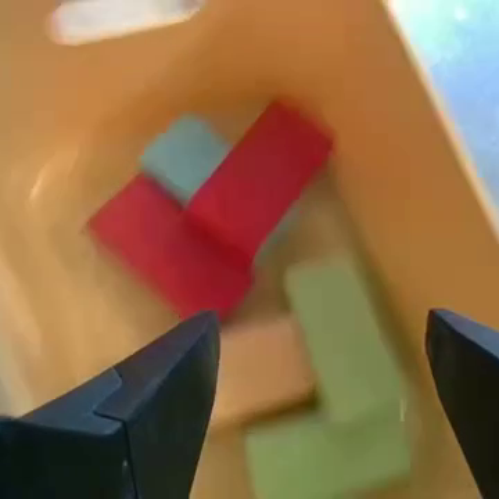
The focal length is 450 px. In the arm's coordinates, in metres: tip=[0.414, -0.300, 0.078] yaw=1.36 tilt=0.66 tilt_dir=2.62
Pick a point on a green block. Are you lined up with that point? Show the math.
Green block: pixel (352, 359)
Going straight down, the gripper lands at: (277, 344)
Gap right in the picture ≈ 0.028 m
Gap up in the picture ≈ -0.006 m
Picture right, in the arm's axes = (cos(yaw), sin(yaw)) = (cos(1.36), sin(1.36)) = (0.209, 0.978)
Picture up, in the arm's axes = (-sin(yaw), cos(yaw)) = (-0.978, 0.209)
Move = gap right · picture right + gap up · picture up = 0.028 · (0.209, 0.978) + (-0.006) · (-0.978, 0.209) = (0.012, 0.026) m
New position = tip + move = (0.414, -0.300) + (0.012, 0.026) = (0.426, -0.274) m
Distance to move = √(0.012² + 0.026²) = 0.029 m
Lined up (within 0.02 m)? 0.029 ≥ 0.02, so no
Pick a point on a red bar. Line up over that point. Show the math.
Red bar: pixel (164, 248)
Going straight down, the gripper lands at: (277, 344)
Gap right in the picture ≈ -0.043 m
Gap up in the picture ≈ 0.034 m
Picture right, in the arm's axes = (cos(yaw), sin(yaw)) = (cos(1.36), sin(1.36)) = (0.209, 0.978)
Picture up, in the arm's axes = (-sin(yaw), cos(yaw)) = (-0.978, 0.209)
Move = gap right · picture right + gap up · picture up = -0.043 · (0.209, 0.978) + 0.034 · (-0.978, 0.209) = (-0.042, -0.035) m
New position = tip + move = (0.414, -0.300) + (-0.042, -0.035) = (0.372, -0.335) m
Distance to move = √((-0.042)² + (-0.035)²) = 0.055 m
Already lined up (within 0.02 m)? 0.055 ≥ 0.02, so no
